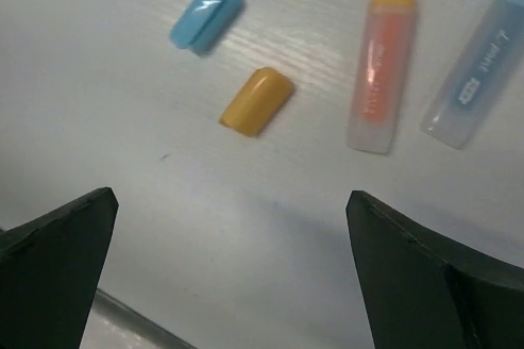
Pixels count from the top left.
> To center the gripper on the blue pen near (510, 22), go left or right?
right
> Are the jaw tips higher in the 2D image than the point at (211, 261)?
yes
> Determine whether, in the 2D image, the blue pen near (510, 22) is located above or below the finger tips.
above
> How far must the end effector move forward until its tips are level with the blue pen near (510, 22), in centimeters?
9.4
